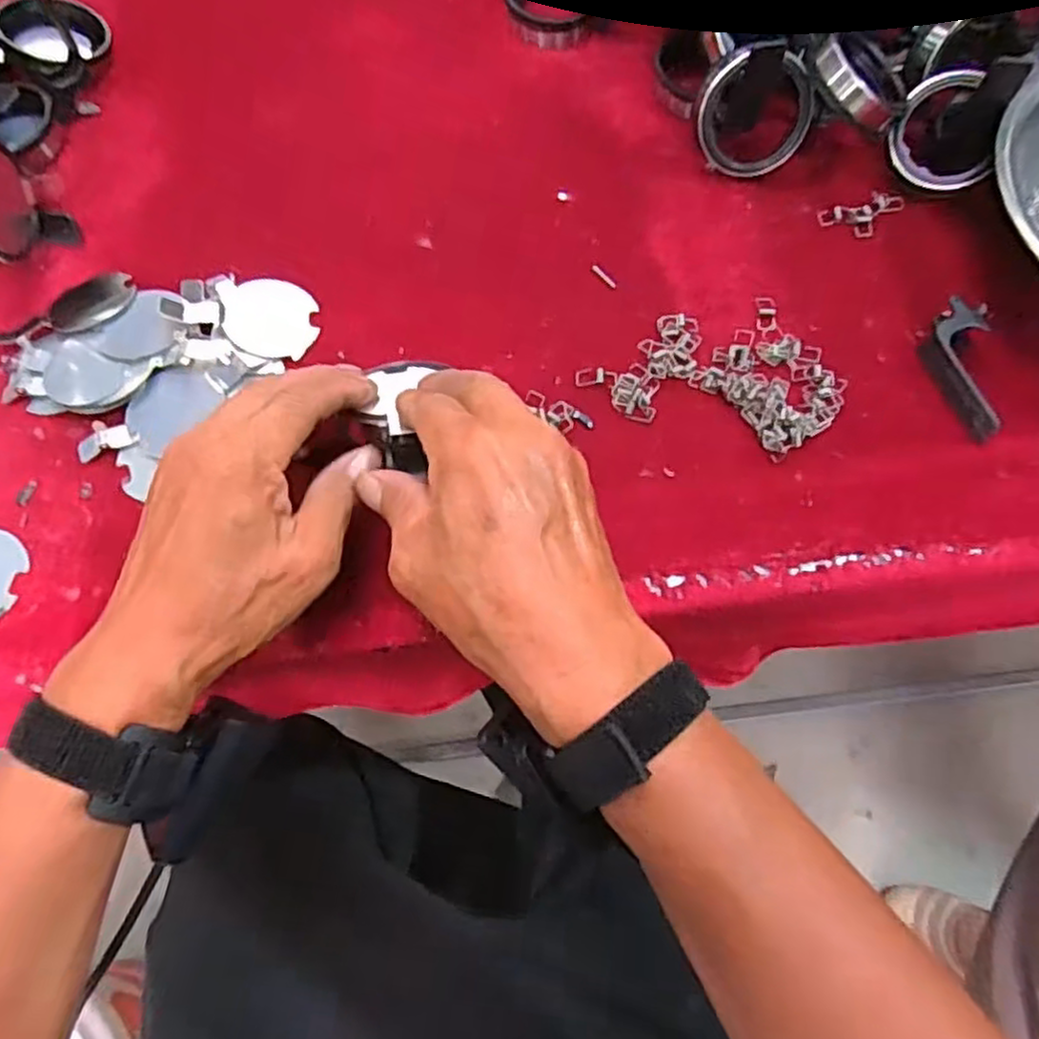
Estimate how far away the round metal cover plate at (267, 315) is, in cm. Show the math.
Edge pixels: (220, 326), (319, 327)
True size ≈ 5.9 cm
Size in pixels = √((319 - 220)² + (327 - 326)²) = 99 px
Focal length ≈ 730 px
Depth = focal length × true size / size in pixels = 730 × 5.9 / 99 = 43.5 cm
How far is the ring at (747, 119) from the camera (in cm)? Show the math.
Edge pixels: (755, 42), (755, 179)
True size ≈ 8.4 cm
Size in pixels = 179 - 42 = 137 px
Depth = focal length × true size / size in pixels = 730 × 8.4 / 137 = 44.8 cm
